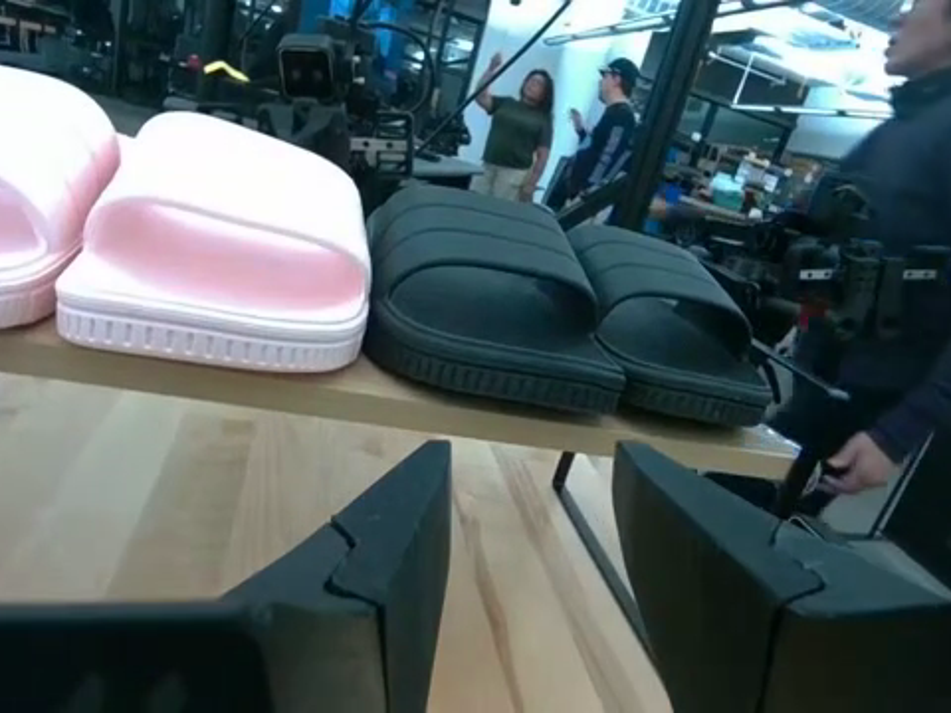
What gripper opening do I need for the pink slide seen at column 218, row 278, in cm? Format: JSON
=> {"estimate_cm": 10}
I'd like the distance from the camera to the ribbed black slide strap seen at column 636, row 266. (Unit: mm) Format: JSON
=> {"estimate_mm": 302}
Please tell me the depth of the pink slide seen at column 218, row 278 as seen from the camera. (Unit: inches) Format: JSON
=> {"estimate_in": 9}
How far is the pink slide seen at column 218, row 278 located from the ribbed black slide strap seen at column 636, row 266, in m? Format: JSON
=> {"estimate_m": 0.18}
